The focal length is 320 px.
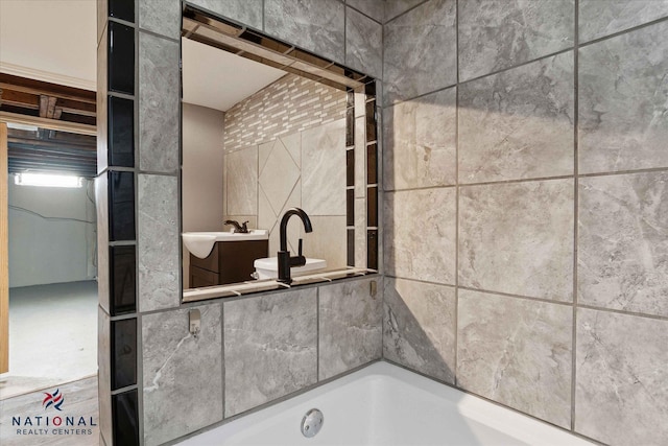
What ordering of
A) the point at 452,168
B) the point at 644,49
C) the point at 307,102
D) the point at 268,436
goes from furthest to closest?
the point at 307,102, the point at 452,168, the point at 268,436, the point at 644,49

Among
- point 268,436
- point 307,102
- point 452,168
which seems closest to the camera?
point 268,436

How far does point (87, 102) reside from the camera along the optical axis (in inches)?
109

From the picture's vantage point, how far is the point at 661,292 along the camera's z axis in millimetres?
786

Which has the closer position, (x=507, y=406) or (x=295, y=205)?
(x=507, y=406)

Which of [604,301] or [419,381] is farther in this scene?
[419,381]

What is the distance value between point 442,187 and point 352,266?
21.8 inches

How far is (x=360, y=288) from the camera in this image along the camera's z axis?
1374 millimetres

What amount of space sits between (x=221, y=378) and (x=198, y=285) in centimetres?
33

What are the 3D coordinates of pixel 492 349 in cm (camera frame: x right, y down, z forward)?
(54, 43, 109)

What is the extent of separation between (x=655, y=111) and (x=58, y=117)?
3806mm

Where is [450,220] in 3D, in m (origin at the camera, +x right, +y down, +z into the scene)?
(0.43, -0.01, 1.21)

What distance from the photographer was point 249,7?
1043 millimetres

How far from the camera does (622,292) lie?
836mm

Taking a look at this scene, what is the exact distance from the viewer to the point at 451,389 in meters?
1.19

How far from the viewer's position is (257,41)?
3.63 feet

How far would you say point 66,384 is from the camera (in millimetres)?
2045

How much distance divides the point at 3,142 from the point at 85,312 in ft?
8.74

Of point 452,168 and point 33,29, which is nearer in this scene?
point 452,168

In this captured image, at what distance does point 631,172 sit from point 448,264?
0.59m

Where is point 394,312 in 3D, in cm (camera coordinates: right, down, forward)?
(26, 39, 142)

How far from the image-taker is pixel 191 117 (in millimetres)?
1929

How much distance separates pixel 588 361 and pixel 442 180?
705mm
